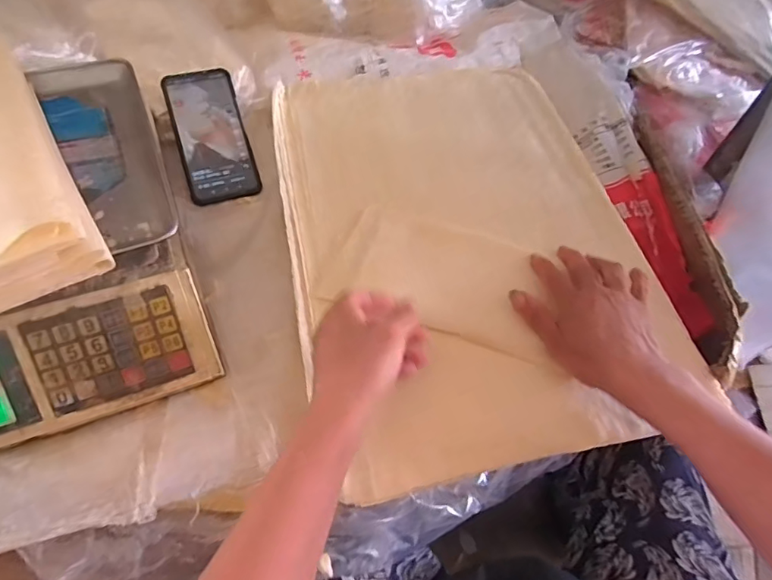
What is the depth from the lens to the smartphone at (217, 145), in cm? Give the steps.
Edges: (194, 72), (229, 200)
Real span parallel to the image plane ~ 14.8 cm
Apparent span = sqrt((229 - 194)**2 + (200 - 72)**2) = 133 px
Focal length ~ 500 px
Distance from the camera = focal length * real span / apparent span = 500 * 14.8 / 133 = 55.6 cm
